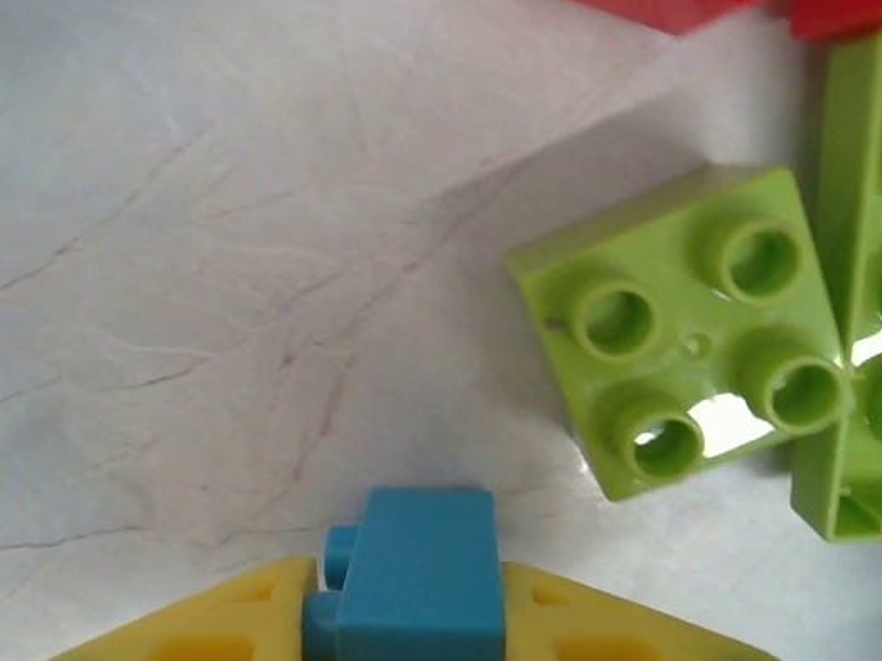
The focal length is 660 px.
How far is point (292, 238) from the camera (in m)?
0.09
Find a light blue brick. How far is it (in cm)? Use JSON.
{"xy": [420, 660], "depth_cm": 7.2}
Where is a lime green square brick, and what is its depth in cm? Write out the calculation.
Pixel: (680, 346)
Opposite edges: (558, 380), (820, 276)
Size in the image = √((820 − 558)² + (380 − 276)²) = 282 px
True size ≈ 3.2 cm
Depth = focal length × true size ÷ size in the image = 660 × 3.2 ÷ 282 = 7.5 cm
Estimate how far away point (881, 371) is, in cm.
8.8
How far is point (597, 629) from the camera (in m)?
0.07
